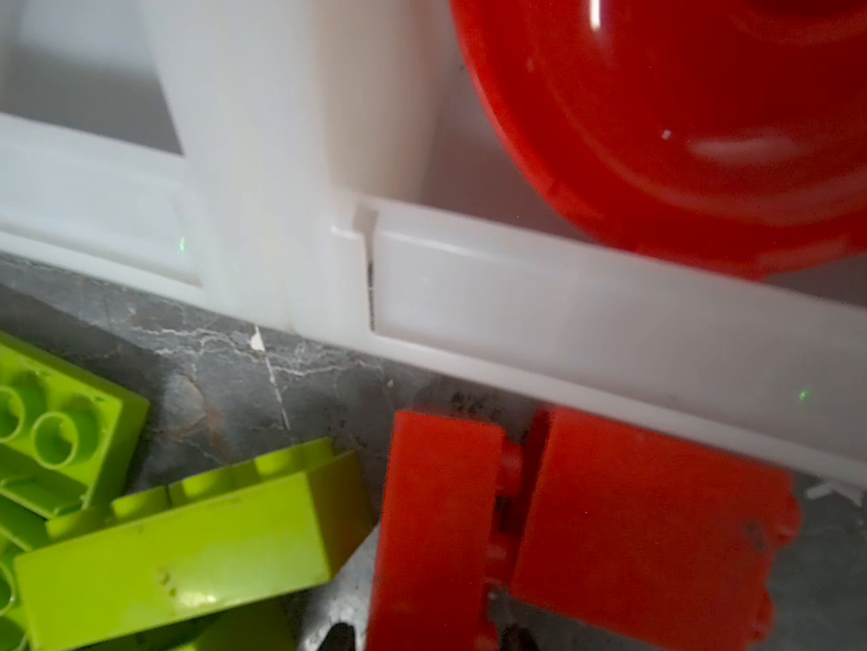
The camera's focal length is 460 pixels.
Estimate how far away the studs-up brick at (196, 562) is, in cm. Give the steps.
Actual size ≈ 2.4 cm
Edges: (174, 483), (211, 612)
Size in the image = √((211 − 174)² + (612 − 483)²) = 134 px
Depth = focal length × actual size / size in the image = 460 × 2.4 / 134 = 8.2 cm
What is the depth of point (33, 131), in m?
0.075
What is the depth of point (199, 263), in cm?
7.7
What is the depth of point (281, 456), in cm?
9.0
